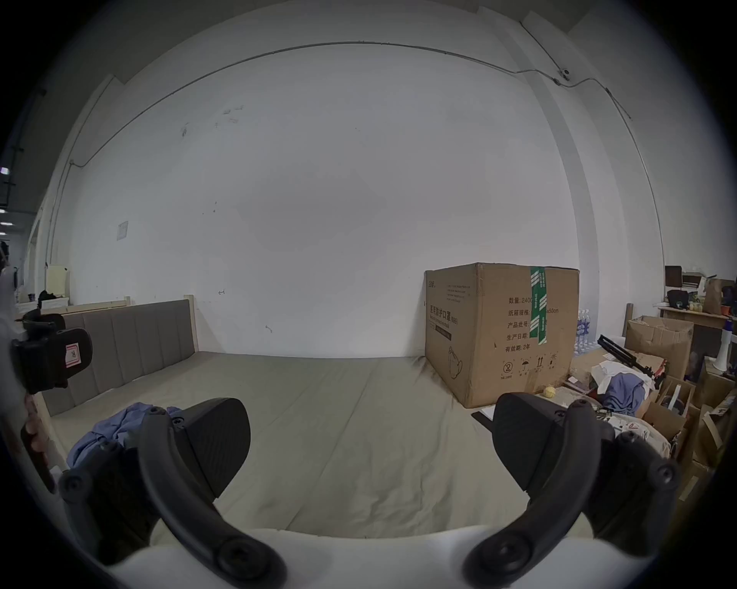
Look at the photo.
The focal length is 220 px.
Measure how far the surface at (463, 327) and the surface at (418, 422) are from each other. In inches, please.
14.0 inches
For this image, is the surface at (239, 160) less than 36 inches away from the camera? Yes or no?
no
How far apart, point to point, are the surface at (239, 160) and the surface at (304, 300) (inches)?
42.9 inches
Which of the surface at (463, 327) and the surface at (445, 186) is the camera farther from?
the surface at (445, 186)
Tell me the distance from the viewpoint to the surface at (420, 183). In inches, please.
47.4 inches
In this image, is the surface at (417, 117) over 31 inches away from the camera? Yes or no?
yes
